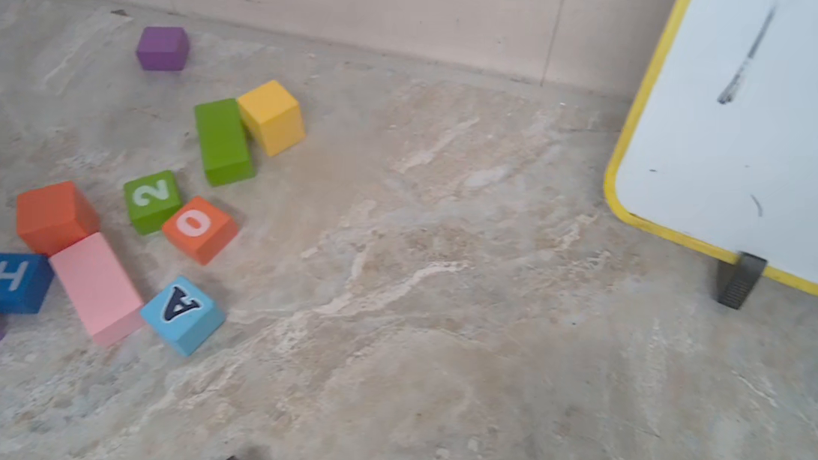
- Edge to edge, how wide is the plain yellow block at pixel (x=270, y=109)?
- 3.8 cm.
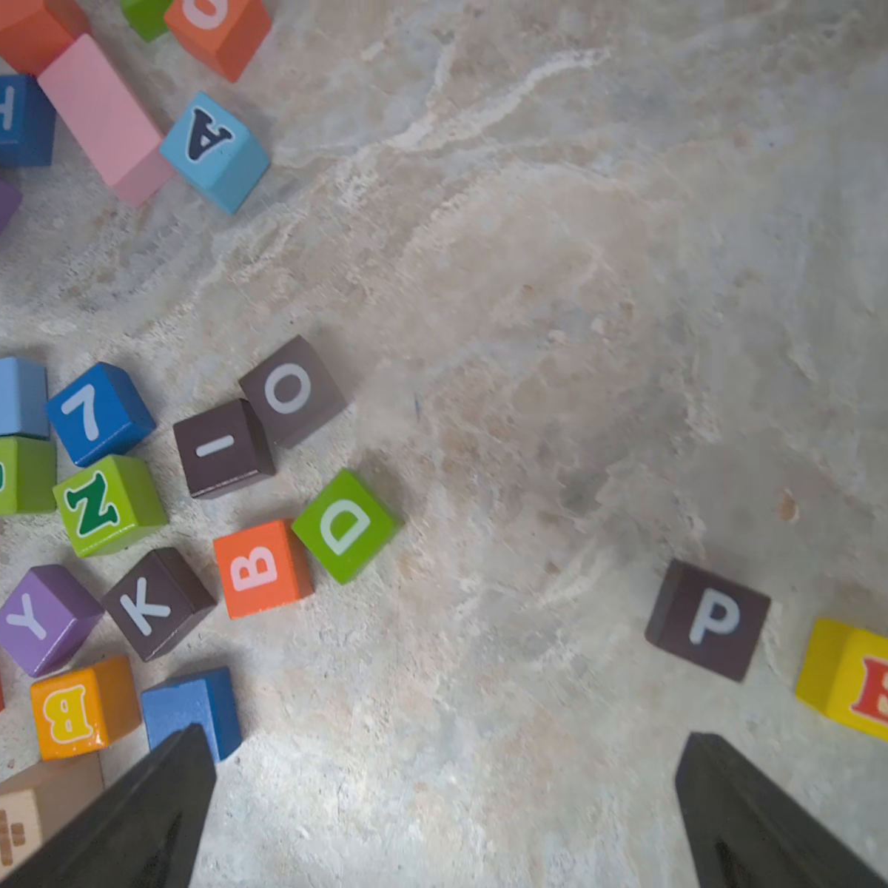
- Edge to edge, how wide is the long pink block at pixel (x=101, y=109)?
- 3.0 cm.
